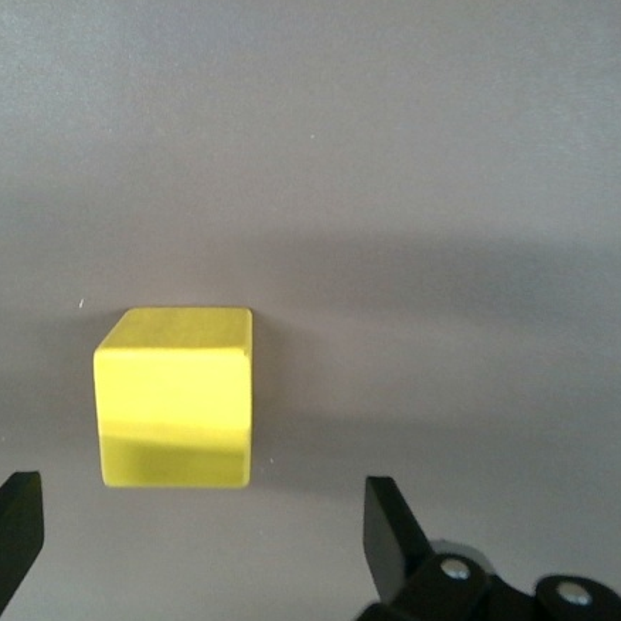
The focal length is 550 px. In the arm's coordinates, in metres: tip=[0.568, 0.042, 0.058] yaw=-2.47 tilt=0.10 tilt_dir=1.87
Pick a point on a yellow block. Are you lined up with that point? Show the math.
Yellow block: at (173, 365)
Going straight down, the gripper lands at: (213, 459)
Gap right in the image ~ -0.012 m
Gap up in the image ~ 0.034 m
Image right, in the arm's axes = (cos(yaw), sin(yaw)) = (cos(-2.47), sin(-2.47)) = (-0.783, -0.622)
Image up, in the arm's axes = (-sin(yaw), cos(yaw)) = (0.622, -0.783)
Move = gap right * image right + gap up * image up = -0.012 * (-0.783, -0.622) + 0.034 * (0.622, -0.783) = (0.031, -0.019) m
Goal = tip + move = (0.568, 0.042) + (0.031, -0.019) = (0.599, 0.023) m
Distance to move = sqrt(0.031**2 + (-0.019)**2) = 0.036 m
Lined up (within 0.02 m)? 0.036 >= 0.02, so no
